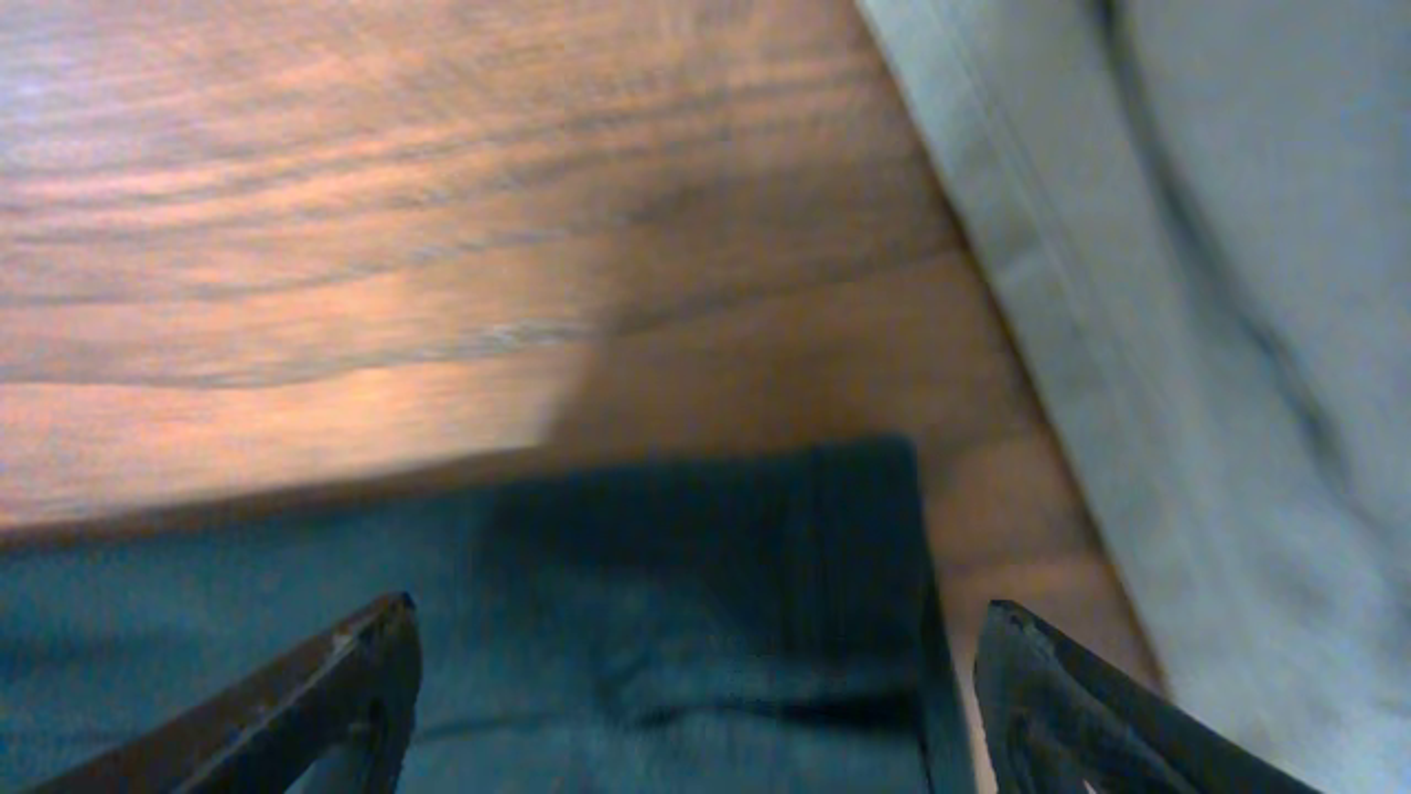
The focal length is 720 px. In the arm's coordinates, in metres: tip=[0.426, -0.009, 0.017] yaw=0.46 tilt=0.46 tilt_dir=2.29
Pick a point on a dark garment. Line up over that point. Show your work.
Dark garment: at (684, 640)
Where the gripper would land: (714, 611)
Error right in the picture ≈ -0.005 m
Error up in the picture ≈ -0.005 m
Picture right, in the arm's axes = (cos(yaw), sin(yaw)) = (cos(0.46), sin(0.46)) = (0.896, 0.444)
Picture up, in the arm's axes = (-sin(yaw), cos(yaw)) = (-0.444, 0.896)
Move = error right · picture right + error up · picture up = -0.005 · (0.896, 0.444) + (-0.005) · (-0.444, 0.896) = (-0.002, -0.007) m
Target = tip + move = (0.426, -0.009) + (-0.002, -0.007) = (0.424, -0.016) m
Distance to move = √((-0.002)² + (-0.007)²) = 0.007 m
Lined up before the move (within 0.02 m)? 0.007 < 0.02, so yes
